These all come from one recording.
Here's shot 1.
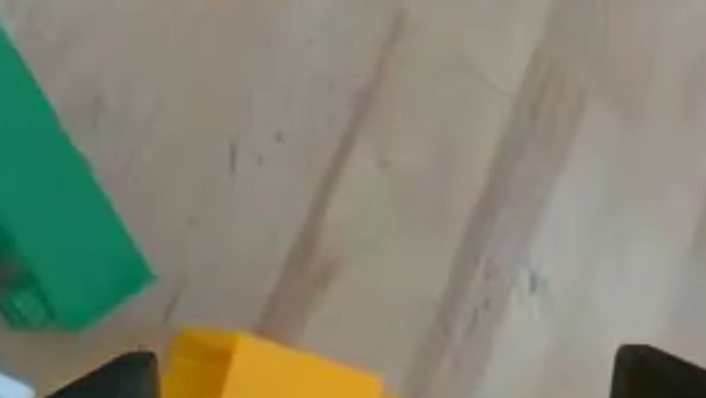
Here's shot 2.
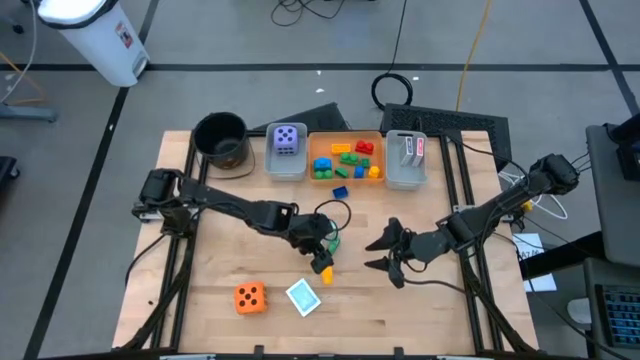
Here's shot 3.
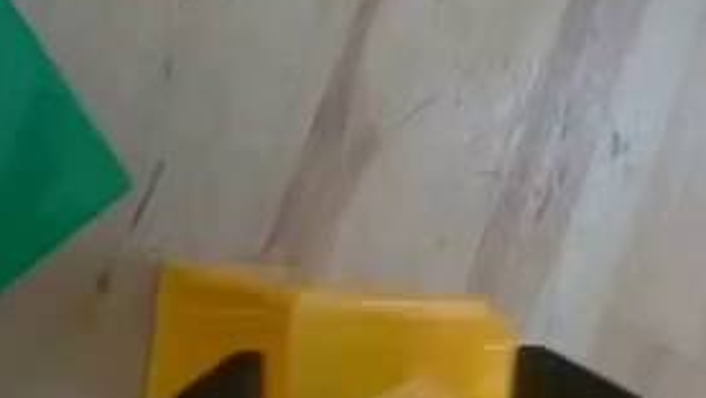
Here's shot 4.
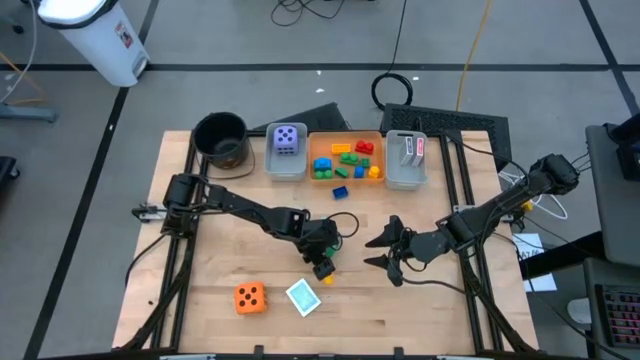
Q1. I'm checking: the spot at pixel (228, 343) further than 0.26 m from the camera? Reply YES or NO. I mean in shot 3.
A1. NO

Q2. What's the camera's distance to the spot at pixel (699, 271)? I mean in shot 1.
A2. Around 0.297 m

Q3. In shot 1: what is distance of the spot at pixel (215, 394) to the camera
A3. Around 0.162 m

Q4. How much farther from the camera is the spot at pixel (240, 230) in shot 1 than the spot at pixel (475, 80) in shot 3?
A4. 0.040 m

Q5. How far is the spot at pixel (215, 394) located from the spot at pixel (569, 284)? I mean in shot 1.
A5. Around 0.137 m

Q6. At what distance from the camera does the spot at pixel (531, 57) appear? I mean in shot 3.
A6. Around 0.169 m

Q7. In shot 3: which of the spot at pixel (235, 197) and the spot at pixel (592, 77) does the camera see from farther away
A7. The spot at pixel (592, 77)

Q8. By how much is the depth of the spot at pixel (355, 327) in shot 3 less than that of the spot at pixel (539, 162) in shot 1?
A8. 0.157 m

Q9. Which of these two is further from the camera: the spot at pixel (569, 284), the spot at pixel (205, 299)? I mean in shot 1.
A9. The spot at pixel (569, 284)

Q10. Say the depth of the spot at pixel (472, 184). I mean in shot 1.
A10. Around 0.242 m

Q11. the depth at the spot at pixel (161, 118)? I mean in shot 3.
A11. Around 0.119 m

